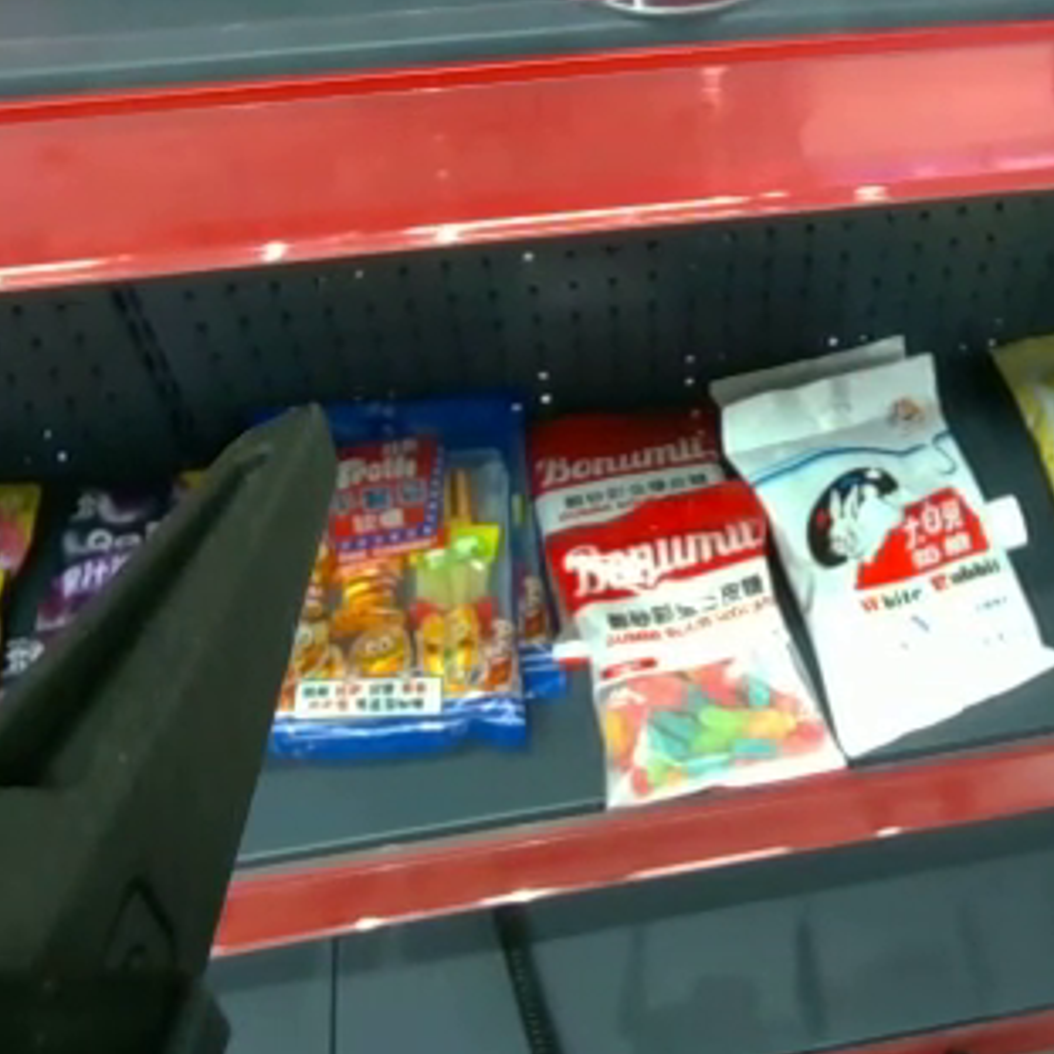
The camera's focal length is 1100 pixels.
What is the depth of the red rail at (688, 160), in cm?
24.7
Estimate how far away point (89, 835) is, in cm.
8.0
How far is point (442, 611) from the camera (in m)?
0.61
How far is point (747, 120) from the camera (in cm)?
25.8
